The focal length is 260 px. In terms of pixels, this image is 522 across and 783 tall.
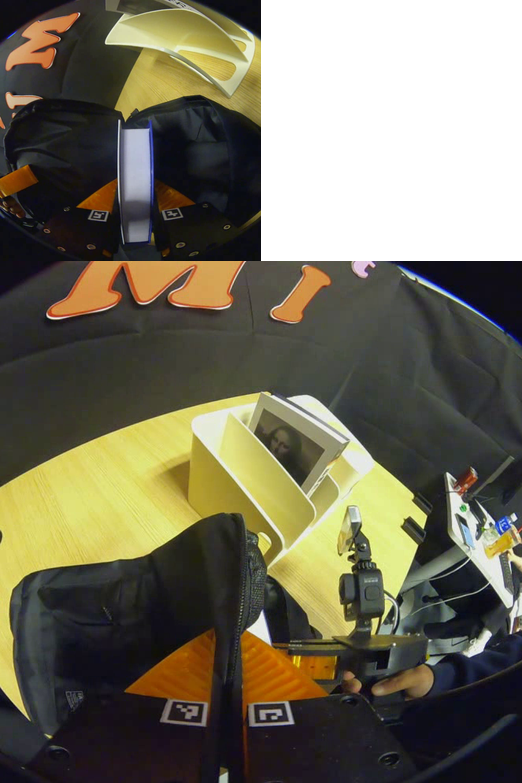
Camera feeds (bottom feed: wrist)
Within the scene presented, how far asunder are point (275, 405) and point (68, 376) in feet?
1.264

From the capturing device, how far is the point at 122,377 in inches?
15.27

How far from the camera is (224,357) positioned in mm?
528

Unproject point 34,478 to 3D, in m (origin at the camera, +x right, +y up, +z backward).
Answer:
(-0.480, 0.121, -0.374)

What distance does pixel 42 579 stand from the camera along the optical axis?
24.1 centimetres

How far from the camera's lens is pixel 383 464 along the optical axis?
3.718 ft

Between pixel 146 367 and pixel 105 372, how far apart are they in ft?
0.312

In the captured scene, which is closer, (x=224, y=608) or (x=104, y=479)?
(x=224, y=608)

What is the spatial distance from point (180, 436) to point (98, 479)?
0.241 meters

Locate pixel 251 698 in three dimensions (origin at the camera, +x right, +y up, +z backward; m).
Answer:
(-0.001, -0.074, -0.072)

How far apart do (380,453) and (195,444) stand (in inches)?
40.65

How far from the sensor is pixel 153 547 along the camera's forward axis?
15.25 inches

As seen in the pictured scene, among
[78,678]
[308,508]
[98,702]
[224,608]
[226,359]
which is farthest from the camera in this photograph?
[226,359]

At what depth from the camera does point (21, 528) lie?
12.23 inches

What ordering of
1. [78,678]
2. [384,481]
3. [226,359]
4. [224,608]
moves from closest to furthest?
[224,608]
[78,678]
[226,359]
[384,481]

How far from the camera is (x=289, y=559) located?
0.464 m

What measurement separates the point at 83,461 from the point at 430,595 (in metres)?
2.034

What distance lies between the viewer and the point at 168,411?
0.599 metres

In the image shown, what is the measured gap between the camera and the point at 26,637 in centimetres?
18.0

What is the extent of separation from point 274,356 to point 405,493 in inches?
25.34

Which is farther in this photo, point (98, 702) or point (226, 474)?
point (226, 474)

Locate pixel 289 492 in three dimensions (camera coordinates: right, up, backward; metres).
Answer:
(0.046, 0.053, -0.390)
